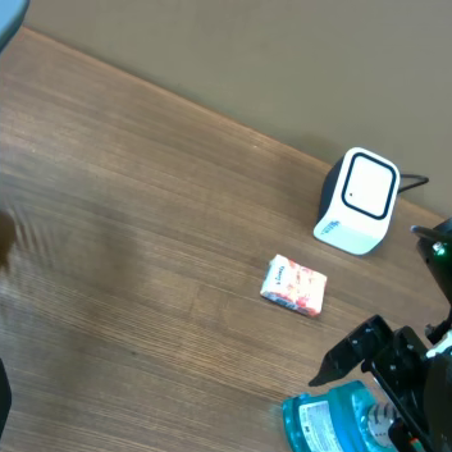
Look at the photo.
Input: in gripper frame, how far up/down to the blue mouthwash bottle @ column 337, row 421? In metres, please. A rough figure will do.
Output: Down: 0.24m
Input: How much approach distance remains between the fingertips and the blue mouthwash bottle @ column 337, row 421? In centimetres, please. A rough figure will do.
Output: ~18cm
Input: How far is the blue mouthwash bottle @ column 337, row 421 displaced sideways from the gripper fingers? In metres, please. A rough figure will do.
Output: Right: 0.10m
